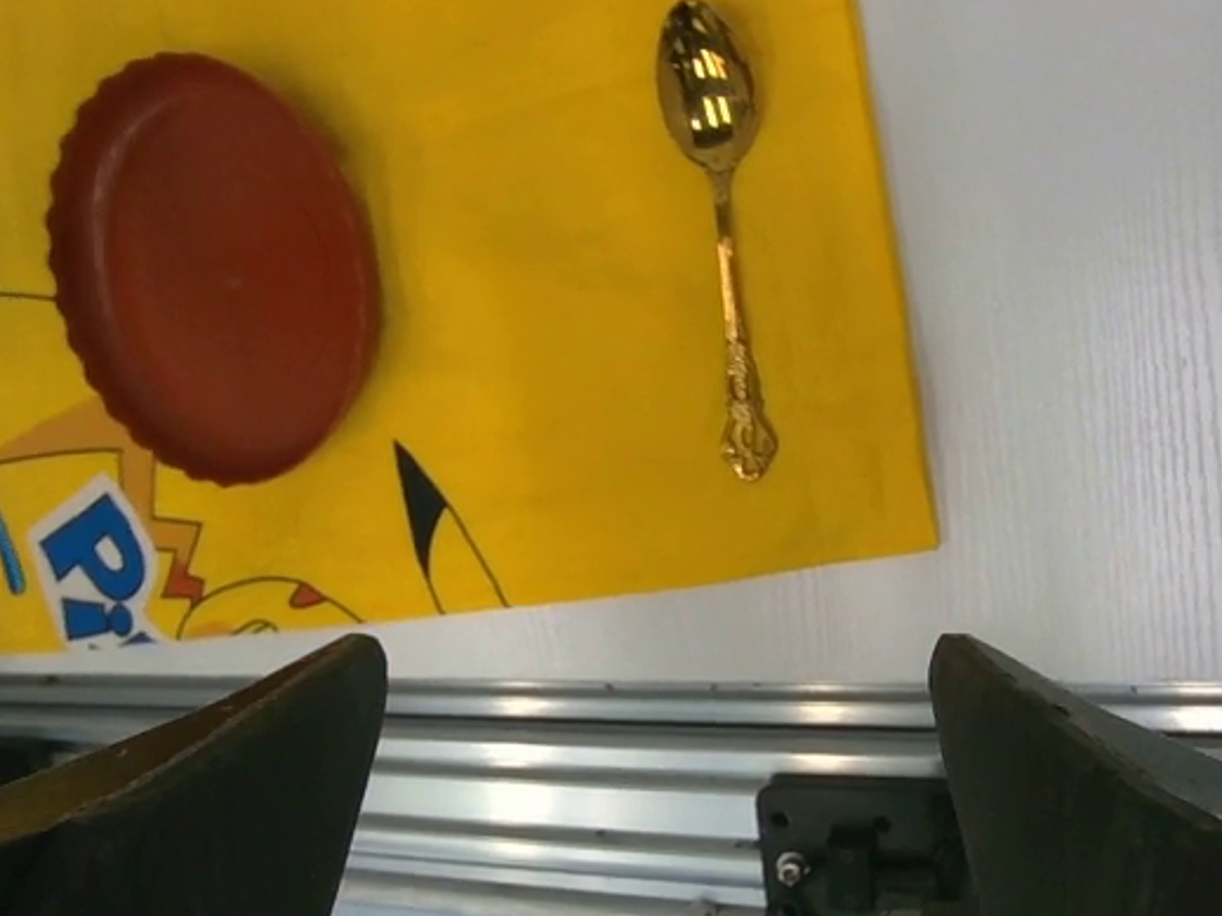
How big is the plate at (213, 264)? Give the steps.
Physical span ≈ 17.6 cm
Edges: (116, 73), (308, 456)
Span in the image = √((308 - 116)² + (456 - 73)²) = 428 px
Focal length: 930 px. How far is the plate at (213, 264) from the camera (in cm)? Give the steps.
Depth = focal length · physical span / span in the image = 930 · 17.6 / 428 = 38.2 cm
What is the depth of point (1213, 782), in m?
0.087
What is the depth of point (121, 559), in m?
0.463
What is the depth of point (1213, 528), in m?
0.305
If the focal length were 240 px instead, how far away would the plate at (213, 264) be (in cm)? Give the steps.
Depth = focal length · physical span / span in the image = 240 · 17.6 / 428 = 9.9 cm
